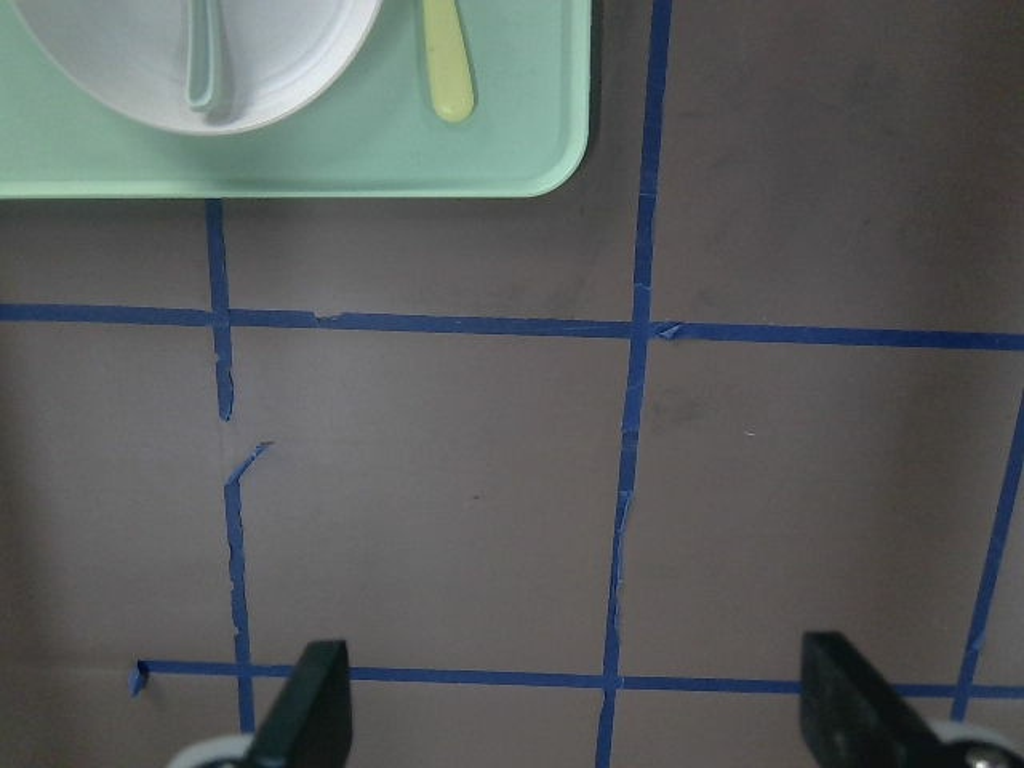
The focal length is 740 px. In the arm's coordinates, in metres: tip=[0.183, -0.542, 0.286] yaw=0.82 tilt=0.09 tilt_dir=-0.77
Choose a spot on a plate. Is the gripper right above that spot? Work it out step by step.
Plate: at (122, 48)
Spot straight below the gripper: (539, 391)
Offset right in the picture: about -0.211 m
Offset up in the picture: about 0.191 m
Picture right, in the arm's axes = (cos(yaw), sin(yaw)) = (cos(0.82), sin(0.82)) = (0.682, 0.731)
Picture up, in the arm's axes = (-sin(yaw), cos(yaw)) = (-0.731, 0.682)
Move = offset right * picture right + offset up * picture up = -0.211 * (0.682, 0.731) + 0.191 * (-0.731, 0.682) = (-0.284, -0.024) m
Target = tip + move = (0.183, -0.542) + (-0.284, -0.024) = (-0.101, -0.566) m
Length of the move = sqrt((-0.284)^2 + (-0.024)^2) = 0.285 m
Lined up (within 0.02 m)? 0.285 >= 0.02, so no
